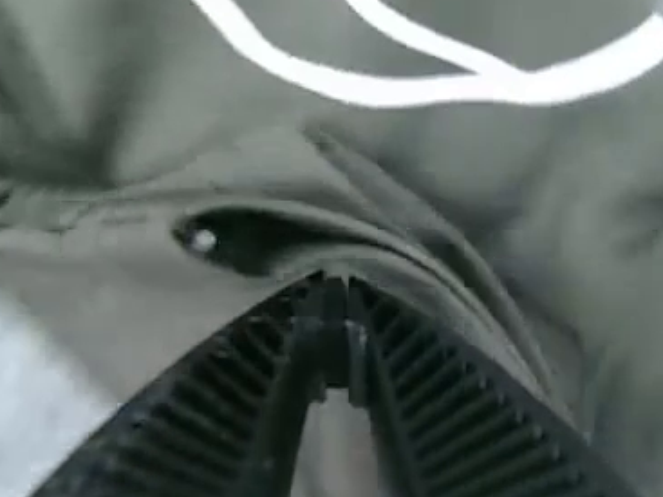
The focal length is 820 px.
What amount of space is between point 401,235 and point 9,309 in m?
0.08

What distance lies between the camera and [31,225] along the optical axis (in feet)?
0.49

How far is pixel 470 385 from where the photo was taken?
0.11 m

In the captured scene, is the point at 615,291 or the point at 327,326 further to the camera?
the point at 615,291

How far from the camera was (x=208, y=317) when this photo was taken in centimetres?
15.6

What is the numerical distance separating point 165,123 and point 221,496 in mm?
72

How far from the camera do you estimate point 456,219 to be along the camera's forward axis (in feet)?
0.48

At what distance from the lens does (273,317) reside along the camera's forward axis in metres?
0.12

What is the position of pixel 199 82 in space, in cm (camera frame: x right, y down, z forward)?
(-2.2, -2.8, 13.8)

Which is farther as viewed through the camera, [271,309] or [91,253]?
[91,253]

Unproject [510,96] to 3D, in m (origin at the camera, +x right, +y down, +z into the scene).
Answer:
(0.030, -0.025, 0.134)

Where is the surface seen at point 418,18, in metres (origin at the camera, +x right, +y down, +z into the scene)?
(0.014, -0.037, 0.130)

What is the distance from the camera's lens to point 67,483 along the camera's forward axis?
0.09m

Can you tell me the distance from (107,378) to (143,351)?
1.0 centimetres

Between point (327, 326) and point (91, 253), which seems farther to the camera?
point (91, 253)

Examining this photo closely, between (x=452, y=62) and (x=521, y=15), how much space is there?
13 mm

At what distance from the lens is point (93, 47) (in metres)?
0.14

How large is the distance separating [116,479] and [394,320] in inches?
1.75

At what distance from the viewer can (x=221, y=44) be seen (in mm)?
135

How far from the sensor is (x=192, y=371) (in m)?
0.11
